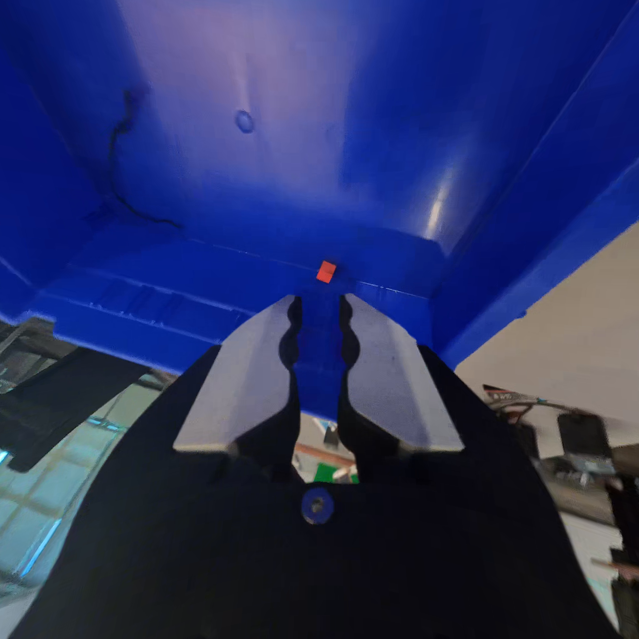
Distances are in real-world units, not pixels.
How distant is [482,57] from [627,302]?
0.161 m

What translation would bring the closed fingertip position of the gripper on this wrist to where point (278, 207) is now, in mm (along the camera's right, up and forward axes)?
(-26, 60, 25)

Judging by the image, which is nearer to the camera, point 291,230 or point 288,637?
point 288,637

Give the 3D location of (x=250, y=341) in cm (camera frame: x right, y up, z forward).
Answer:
(-2.4, -0.8, 9.5)

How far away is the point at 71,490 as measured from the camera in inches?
161.78

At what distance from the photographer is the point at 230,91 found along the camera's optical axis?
0.124 m

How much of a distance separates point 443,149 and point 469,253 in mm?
58

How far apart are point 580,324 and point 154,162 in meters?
0.295

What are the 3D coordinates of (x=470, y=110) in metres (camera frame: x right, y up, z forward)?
(0.060, 0.083, 0.107)

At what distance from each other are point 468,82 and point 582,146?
4.6 cm

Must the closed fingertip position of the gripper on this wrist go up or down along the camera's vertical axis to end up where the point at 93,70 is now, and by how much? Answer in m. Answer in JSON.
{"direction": "up", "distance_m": 0.113}

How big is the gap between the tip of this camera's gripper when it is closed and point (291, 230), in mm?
64

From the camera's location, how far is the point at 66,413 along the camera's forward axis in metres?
0.612

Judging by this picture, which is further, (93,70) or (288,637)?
(93,70)

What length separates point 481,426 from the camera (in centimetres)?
6.7

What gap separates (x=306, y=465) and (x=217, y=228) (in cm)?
186.3

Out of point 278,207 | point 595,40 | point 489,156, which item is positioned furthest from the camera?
point 278,207

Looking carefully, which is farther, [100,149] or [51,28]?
[100,149]

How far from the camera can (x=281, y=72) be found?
113mm

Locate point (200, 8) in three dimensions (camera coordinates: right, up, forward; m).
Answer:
(-0.046, 0.121, 0.104)

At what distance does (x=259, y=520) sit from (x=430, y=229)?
0.507ft

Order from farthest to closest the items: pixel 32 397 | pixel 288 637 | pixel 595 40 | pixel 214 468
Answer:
pixel 32 397
pixel 595 40
pixel 214 468
pixel 288 637

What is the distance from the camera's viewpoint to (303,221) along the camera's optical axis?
172 mm

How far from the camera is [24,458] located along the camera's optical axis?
54.5cm

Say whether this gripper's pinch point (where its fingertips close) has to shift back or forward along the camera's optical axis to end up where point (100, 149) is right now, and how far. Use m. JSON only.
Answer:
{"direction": "forward", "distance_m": 0.028}

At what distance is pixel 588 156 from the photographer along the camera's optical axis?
86mm

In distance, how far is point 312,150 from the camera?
135 mm
